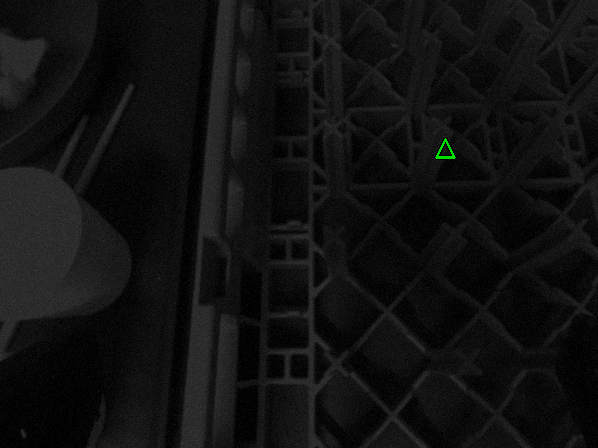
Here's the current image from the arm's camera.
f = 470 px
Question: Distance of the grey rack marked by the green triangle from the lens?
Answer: 24.0cm.

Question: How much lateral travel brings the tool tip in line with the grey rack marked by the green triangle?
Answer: 6.1cm right, roughly.

